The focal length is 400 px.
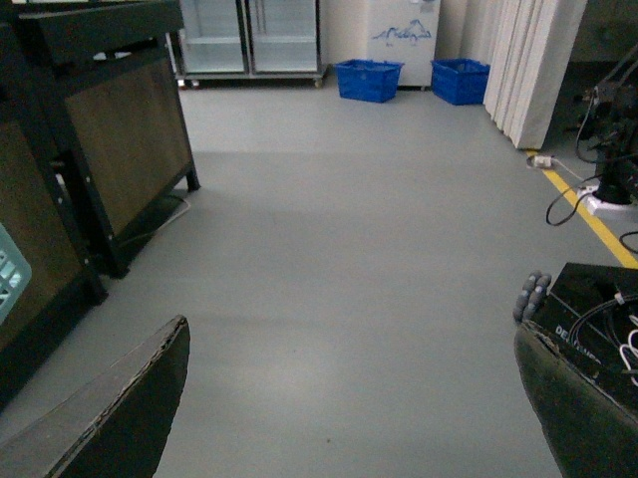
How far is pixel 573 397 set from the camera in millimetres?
78

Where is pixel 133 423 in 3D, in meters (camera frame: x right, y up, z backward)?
(-0.035, -0.034, -0.074)

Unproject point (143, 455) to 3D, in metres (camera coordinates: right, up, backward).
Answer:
(-0.035, -0.042, -0.078)

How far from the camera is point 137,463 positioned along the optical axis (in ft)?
0.251

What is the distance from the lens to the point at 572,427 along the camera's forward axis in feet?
0.258

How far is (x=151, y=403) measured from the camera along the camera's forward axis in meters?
0.079

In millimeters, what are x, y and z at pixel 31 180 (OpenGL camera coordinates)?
(-683, 150, -932)

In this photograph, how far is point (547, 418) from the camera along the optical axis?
0.086 m

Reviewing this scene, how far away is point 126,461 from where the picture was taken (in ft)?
0.239

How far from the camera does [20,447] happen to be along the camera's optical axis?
6.0 centimetres

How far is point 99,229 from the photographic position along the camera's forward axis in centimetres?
115.9

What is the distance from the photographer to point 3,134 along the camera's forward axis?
2.814ft
